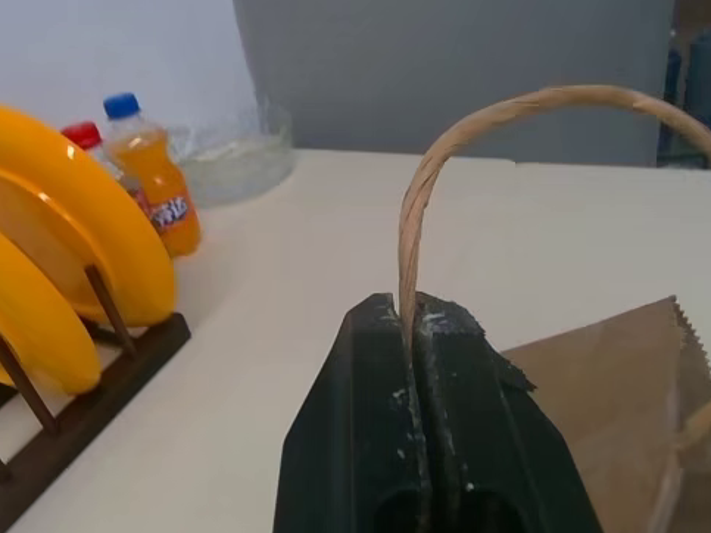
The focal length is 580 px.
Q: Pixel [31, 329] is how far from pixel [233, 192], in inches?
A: 13.2in
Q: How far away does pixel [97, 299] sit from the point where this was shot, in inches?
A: 15.1in
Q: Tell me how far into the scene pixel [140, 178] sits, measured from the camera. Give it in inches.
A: 19.1in
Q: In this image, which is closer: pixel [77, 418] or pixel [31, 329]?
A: pixel [31, 329]
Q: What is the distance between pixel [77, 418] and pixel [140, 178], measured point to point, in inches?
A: 8.2in
